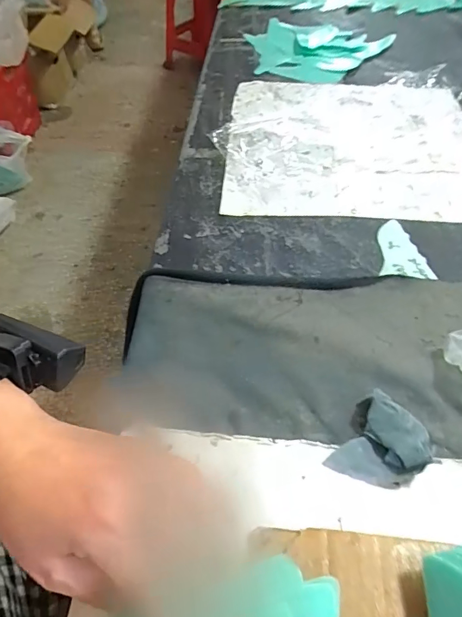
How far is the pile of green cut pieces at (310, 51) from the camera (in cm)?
73.6
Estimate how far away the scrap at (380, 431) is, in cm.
29.4
